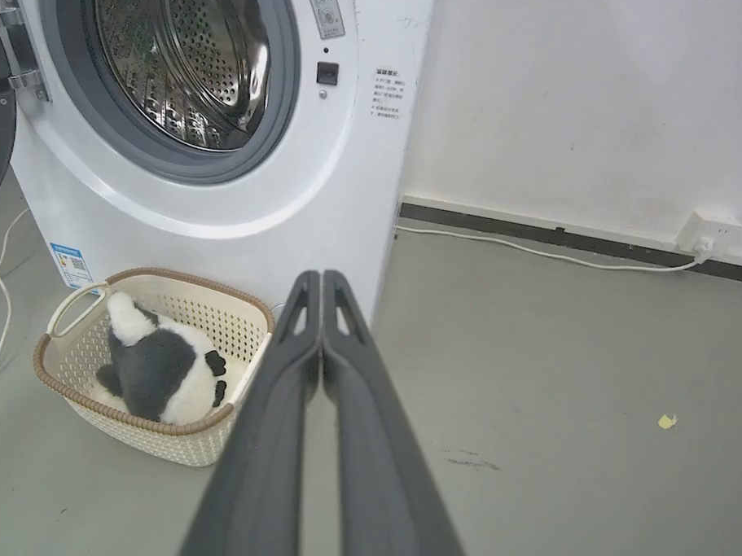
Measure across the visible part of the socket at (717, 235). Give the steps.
True span: about 12.0 cm
Opposite edges: (682, 228), (739, 240)
Span in the image = sqrt((739 - 682)^2 + (240 - 228)^2) = 58 px
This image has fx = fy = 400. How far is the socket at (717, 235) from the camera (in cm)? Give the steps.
Depth = focal length * true span / span in the image = 400 * 12.0 / 58 = 82.8 cm
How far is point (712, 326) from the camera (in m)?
0.815
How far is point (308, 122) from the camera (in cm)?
46.6
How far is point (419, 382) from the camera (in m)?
0.701
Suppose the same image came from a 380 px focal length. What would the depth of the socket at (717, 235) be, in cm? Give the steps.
Depth = focal length * true span / span in the image = 380 * 12.0 / 58 = 78.6 cm
